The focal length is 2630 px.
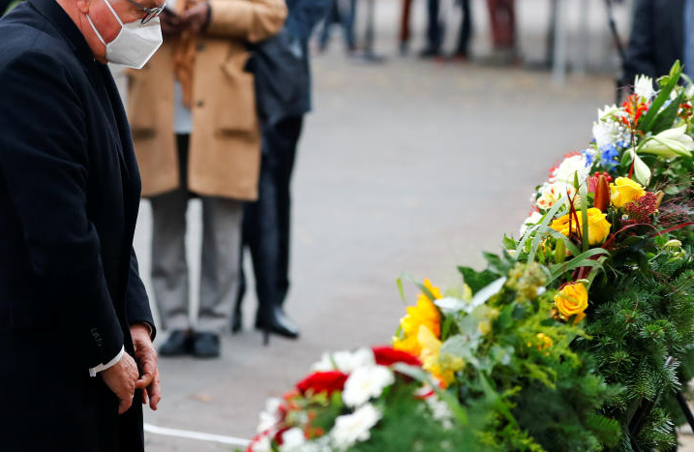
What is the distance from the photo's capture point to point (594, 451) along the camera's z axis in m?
5.35

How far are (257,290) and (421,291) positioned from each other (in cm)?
749

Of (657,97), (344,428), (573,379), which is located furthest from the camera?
(657,97)

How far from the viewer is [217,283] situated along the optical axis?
12.1 meters

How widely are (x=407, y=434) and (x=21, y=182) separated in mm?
1594

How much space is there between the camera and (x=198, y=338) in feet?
39.4

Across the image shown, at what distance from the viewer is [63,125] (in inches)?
214

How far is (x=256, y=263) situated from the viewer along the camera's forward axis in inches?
493

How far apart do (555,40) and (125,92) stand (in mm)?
22032

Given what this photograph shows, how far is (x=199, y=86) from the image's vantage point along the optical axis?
37.5 ft

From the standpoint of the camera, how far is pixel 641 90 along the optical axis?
809 cm

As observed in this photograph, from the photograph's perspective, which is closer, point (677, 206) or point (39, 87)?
point (39, 87)

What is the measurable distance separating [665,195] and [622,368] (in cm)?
122

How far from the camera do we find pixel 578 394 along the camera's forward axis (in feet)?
16.0

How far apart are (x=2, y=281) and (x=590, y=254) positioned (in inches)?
52.6

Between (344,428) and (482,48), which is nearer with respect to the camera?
(344,428)

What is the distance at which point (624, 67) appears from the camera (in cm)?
1212

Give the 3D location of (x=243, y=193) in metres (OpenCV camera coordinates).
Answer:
(-0.46, -0.15, 11.68)

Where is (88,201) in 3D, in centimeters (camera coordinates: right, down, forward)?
(-56, -5, 572)

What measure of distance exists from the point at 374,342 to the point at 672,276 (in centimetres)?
604

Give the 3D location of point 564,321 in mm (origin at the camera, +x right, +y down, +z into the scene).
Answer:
(459, 202, 5543)

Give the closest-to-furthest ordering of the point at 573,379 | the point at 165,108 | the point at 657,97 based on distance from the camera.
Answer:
the point at 573,379 → the point at 657,97 → the point at 165,108
